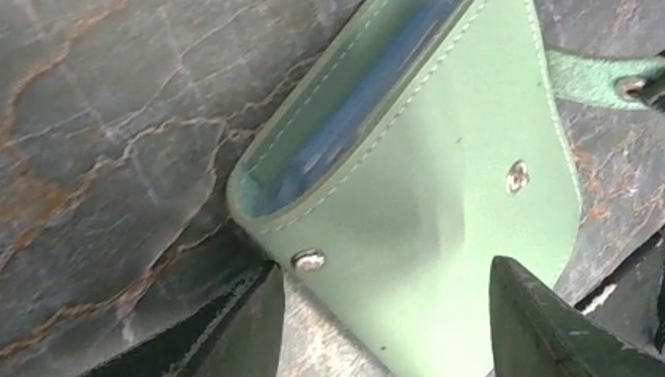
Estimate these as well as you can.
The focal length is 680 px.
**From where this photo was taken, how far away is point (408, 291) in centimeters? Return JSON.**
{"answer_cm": 15.9}

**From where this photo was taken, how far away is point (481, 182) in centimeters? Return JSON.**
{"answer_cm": 15.9}

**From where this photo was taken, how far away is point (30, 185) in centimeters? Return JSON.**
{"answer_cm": 11.3}

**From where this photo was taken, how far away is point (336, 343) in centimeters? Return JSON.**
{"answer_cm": 17.7}

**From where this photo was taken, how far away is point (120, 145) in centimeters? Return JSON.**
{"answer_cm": 12.0}

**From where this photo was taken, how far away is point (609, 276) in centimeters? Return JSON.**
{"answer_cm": 29.4}

